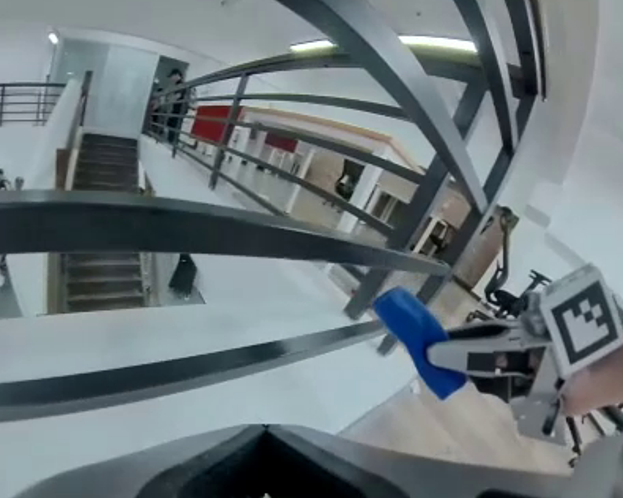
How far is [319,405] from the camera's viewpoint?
437mm

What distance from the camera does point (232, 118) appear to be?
1.518 m

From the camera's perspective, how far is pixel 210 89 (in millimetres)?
5050

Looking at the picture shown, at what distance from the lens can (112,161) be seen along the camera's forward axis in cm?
368.7

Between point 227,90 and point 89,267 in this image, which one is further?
point 227,90

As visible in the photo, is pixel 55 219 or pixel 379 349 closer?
pixel 55 219

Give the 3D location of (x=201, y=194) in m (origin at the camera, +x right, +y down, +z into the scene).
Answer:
(-0.798, -0.434, 1.669)

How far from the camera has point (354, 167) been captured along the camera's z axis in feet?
13.817

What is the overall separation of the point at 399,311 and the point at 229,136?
1696mm

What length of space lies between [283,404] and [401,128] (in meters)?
5.362

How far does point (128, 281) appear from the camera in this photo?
3025mm

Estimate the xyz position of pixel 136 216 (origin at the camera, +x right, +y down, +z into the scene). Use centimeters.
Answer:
(-11.1, -2.6, 13.1)

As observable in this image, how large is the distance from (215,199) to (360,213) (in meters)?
1.121

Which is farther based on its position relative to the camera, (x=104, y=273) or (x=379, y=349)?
(x=104, y=273)

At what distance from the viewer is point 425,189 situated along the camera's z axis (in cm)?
69.6

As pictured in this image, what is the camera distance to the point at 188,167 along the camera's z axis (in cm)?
215.0

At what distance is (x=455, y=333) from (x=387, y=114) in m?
0.774

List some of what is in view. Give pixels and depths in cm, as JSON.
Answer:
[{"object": "blue cloth", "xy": [420, 344], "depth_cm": 25.0}, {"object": "rails", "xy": [71, 224], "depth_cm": 11.5}]
